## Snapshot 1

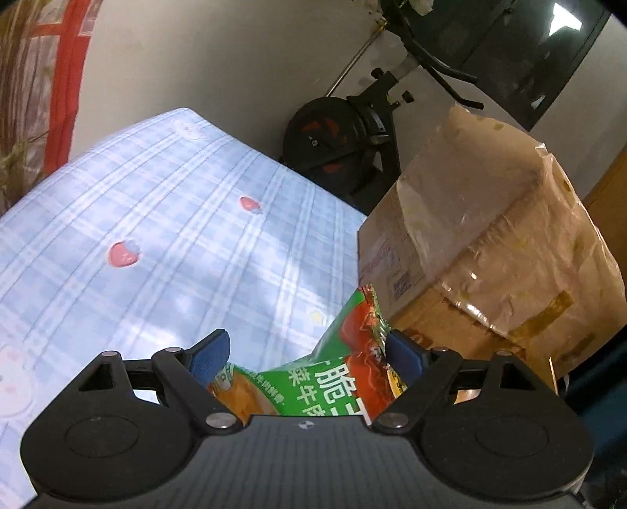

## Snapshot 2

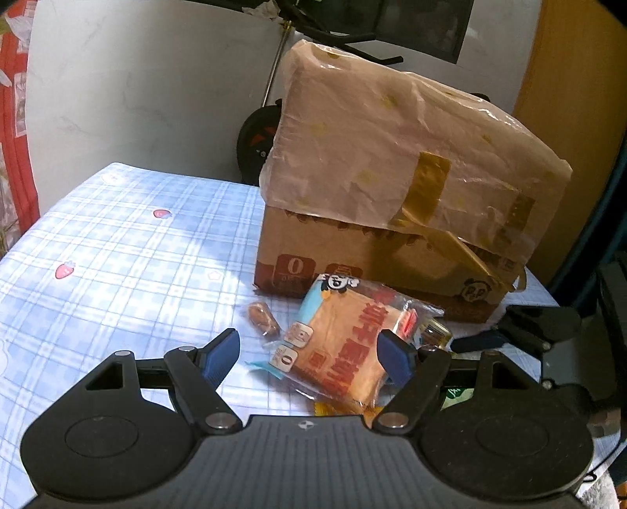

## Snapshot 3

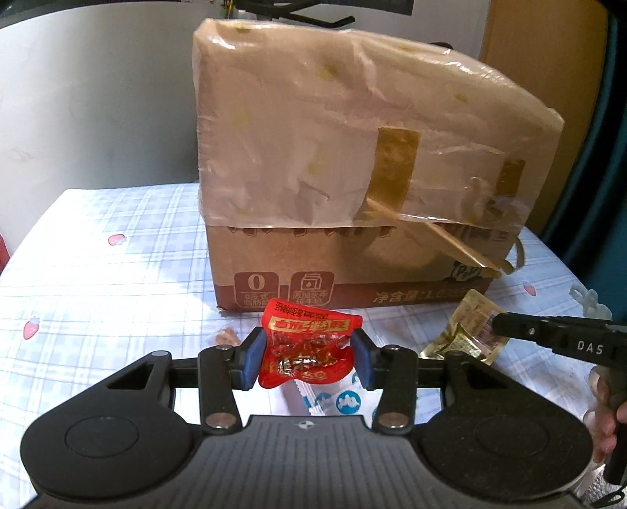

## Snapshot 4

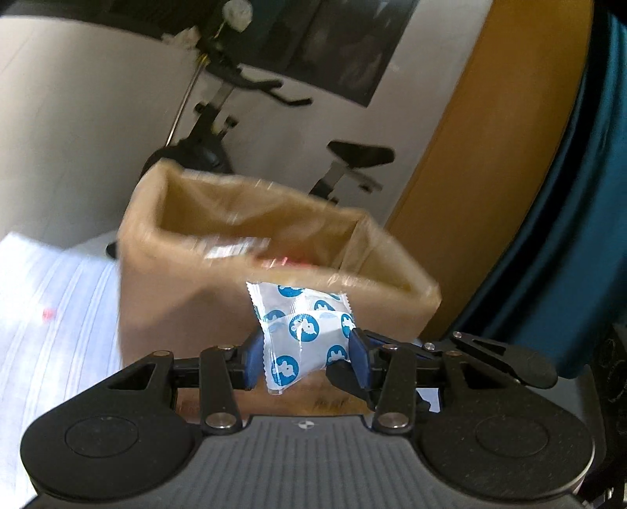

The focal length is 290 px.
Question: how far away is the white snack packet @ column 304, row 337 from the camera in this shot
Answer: 0.139 metres.

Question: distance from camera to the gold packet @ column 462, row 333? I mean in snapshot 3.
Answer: 0.214 metres.

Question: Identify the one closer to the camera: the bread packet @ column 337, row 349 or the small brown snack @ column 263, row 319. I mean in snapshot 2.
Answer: The bread packet.

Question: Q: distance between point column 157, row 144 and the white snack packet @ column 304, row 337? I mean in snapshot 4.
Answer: 1.499 metres.

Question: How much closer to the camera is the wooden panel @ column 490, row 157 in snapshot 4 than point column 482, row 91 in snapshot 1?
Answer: 0.430 metres.

